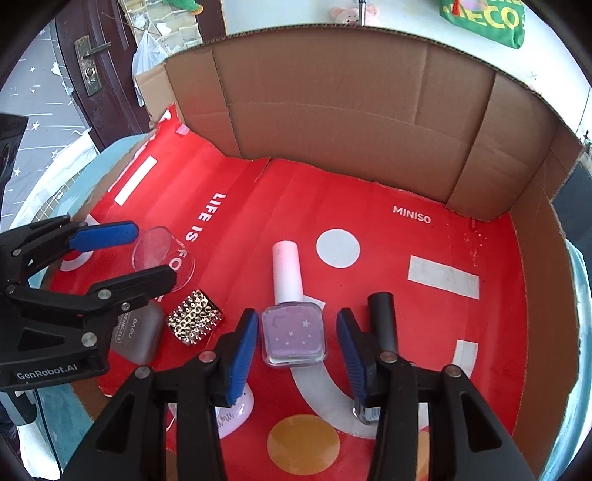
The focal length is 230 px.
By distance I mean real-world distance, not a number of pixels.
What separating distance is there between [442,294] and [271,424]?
0.468 feet

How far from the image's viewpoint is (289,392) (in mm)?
114

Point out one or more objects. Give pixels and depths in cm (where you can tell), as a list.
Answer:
- low cardboard box (352, 111): 14.1 cm
- dish (163, 259)
- pale lilac compact (237, 414): 9.1 cm
- black-capped bottle (383, 318): 11.8 cm
- purple nail polish bottle (294, 333): 11.3 cm

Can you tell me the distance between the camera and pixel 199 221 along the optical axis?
185 millimetres

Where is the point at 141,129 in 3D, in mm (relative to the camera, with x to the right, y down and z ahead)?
(-618, -508, 637)

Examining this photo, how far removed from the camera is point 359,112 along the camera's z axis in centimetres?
14.0

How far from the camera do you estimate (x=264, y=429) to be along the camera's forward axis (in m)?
0.103

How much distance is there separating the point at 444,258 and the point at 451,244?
1.8cm

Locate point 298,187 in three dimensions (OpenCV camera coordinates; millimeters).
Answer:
(2, -60, 190)

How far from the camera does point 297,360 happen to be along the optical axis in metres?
0.109

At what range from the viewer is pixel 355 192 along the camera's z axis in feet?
0.610

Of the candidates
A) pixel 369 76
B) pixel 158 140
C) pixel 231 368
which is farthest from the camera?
pixel 158 140

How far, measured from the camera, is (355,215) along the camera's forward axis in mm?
175

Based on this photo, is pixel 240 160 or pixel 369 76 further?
pixel 240 160

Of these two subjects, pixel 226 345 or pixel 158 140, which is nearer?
pixel 226 345

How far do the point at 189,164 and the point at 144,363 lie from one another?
188 mm

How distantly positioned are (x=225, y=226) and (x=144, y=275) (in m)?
0.087

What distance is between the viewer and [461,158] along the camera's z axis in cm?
12.9
